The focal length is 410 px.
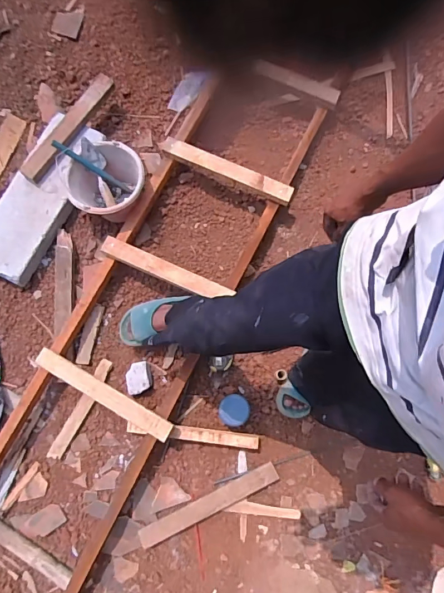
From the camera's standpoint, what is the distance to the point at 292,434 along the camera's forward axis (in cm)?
133.6

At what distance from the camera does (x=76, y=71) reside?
5.248 ft

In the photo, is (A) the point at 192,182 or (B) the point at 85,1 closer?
(A) the point at 192,182

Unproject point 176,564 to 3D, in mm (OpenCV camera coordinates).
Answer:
(-141, 826, 1213)

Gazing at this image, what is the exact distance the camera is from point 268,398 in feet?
4.421

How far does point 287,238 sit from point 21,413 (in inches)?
42.42

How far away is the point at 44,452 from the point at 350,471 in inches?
39.68

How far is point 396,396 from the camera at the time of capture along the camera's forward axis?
1.662 feet

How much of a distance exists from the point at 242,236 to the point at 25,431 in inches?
39.08

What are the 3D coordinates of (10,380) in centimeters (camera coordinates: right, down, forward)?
(-71.0, 28.2, 133.9)

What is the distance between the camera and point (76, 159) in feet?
4.401

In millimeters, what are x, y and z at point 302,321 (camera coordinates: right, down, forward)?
(111, 35, 563)

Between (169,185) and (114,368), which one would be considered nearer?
(114,368)

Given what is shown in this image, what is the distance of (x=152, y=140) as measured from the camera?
61.65 inches

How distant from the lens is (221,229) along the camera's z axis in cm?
149.3

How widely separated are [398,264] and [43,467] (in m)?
1.288

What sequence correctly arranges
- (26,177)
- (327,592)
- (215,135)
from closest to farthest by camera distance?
(327,592) < (26,177) < (215,135)

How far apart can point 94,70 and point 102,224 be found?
0.645 metres

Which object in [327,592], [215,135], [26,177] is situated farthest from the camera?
[215,135]

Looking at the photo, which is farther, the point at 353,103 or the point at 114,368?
the point at 353,103

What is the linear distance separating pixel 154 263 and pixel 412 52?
1392mm

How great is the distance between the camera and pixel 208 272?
4.771 ft

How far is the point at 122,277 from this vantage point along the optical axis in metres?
1.427
